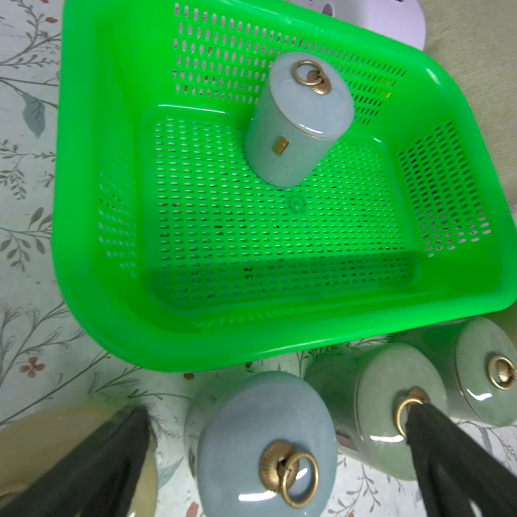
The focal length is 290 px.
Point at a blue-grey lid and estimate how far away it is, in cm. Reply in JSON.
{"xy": [321, 115], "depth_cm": 23.3}
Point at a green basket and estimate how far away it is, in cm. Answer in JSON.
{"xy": [215, 270], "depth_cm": 25.4}
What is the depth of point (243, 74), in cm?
27.8
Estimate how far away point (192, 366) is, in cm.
14.1
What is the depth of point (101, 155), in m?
0.167
